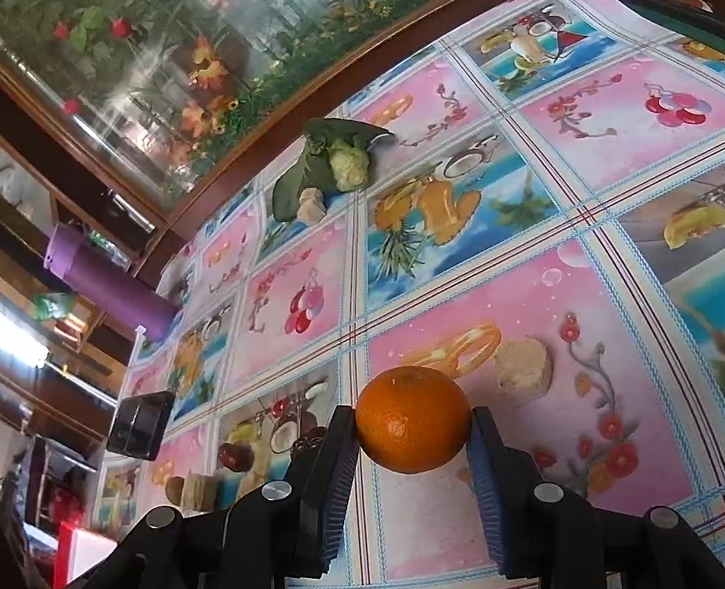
Find the distance between the pale chunk at pixel 523,365 and the orange at pixel 412,420. Answer in cm. Roughly is fine. 7 cm
Tell me which of the pale chunk at pixel 523,365 and the orange at pixel 412,420 is more distant from the lens. the pale chunk
Determine whether the spot at pixel 239,40 is positioned farther from the camera than the spot at pixel 86,265. True or false? true
Farther one, the spot at pixel 233,209 or the spot at pixel 374,501? the spot at pixel 233,209
Check if the spot at pixel 364,301 is closer to camera than the spot at pixel 358,124. True or false? true
Estimate depth: the spot at pixel 176,557. Answer in cm. Roughly is fine. 6 cm
